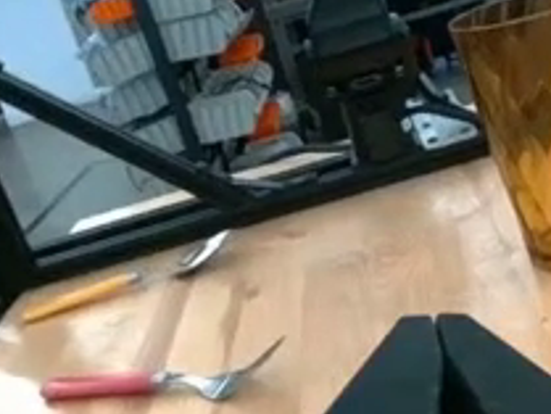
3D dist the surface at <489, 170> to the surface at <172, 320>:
29 cm.
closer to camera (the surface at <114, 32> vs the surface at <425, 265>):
The surface at <425, 265>.
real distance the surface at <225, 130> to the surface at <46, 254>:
228 cm.
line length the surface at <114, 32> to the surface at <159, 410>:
258 cm.
